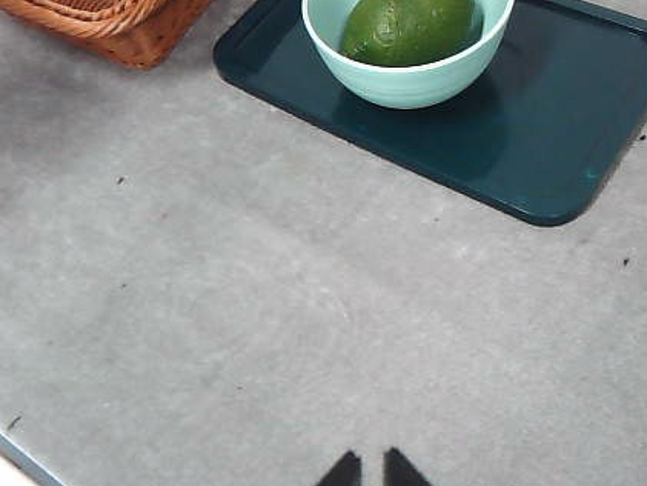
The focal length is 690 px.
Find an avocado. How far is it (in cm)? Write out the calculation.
Position in the image: (409, 17)
Edges: (342, 38), (474, 2)
Size in pixels = √((474 − 342)² + (38 − 2)²) = 137 px
Actual size ≈ 7.8 cm
Distance from the camera = focal length × actual size ÷ size in pixels = 690 × 7.8 ÷ 137 = 39.3 cm
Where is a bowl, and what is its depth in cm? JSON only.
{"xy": [394, 82], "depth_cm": 37.7}
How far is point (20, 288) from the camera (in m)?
0.401
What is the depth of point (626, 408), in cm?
33.1
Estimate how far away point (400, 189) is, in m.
0.406
